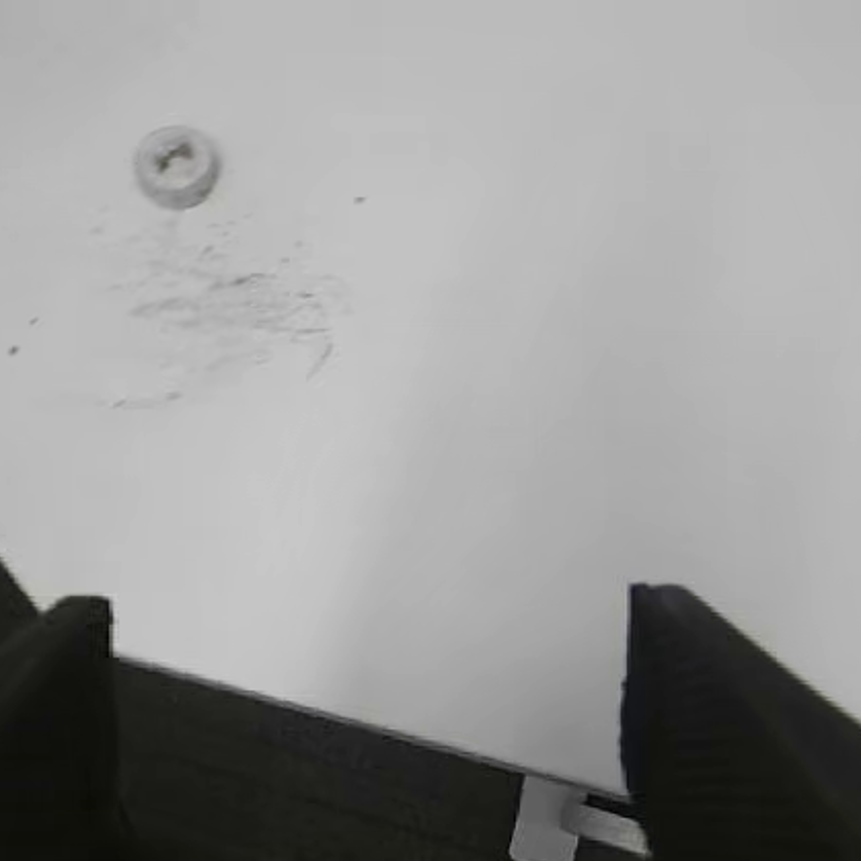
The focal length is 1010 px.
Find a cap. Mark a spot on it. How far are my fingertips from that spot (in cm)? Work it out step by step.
Where the fingertips would meet: pixel (377, 666), depth ≈ 12.1 cm
Cap: pixel (173, 167), depth ≈ 37.9 cm
Ahead = object depth - fingertip depth = 37.9 - 12.1 = 25.8 cm
Right of the fingertips ≈ -7.9 cm
Down from the fingertips ≈ -13.3 cm
Distance = √(ahead² + right² + down²) = √(25.8² + (-7.9)² + (-13.3)²) = 30.1 cm
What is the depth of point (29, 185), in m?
0.384
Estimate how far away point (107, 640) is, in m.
0.113
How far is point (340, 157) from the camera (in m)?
0.395
